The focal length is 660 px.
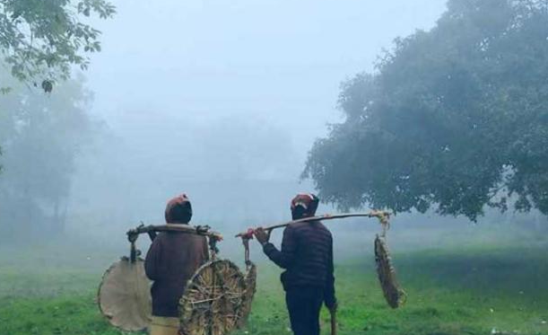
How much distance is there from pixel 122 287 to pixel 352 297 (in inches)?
404

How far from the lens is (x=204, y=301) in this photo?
6.66m

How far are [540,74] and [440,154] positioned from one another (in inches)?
154

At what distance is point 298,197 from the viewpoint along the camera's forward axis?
26.3 ft

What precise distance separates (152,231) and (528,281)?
15.6 metres

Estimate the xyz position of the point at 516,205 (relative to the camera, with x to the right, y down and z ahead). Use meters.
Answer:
(7.21, 1.12, 19.84)

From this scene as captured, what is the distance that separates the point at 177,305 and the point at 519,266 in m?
17.7

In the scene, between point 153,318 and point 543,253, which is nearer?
point 153,318

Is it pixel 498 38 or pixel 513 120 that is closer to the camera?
pixel 513 120

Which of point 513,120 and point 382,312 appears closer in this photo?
point 382,312

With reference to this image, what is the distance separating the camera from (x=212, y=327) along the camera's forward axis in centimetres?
672

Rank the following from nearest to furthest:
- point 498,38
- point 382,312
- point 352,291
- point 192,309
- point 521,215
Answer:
1. point 192,309
2. point 382,312
3. point 352,291
4. point 498,38
5. point 521,215

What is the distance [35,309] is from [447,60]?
1525cm

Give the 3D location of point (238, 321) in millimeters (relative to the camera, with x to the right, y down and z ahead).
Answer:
(-389, 1671, 7104)

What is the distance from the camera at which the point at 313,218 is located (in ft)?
25.7

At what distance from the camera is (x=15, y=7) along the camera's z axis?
13.3m

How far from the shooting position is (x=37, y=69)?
14.8 meters

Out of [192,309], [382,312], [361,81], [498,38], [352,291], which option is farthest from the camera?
[361,81]

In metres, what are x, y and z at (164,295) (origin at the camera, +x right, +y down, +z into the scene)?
(-1.15, 1.33, 6.84)

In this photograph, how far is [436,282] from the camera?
65.9 feet

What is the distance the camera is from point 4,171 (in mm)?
43521

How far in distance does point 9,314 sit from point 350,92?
19316 millimetres

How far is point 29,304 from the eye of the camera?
606 inches
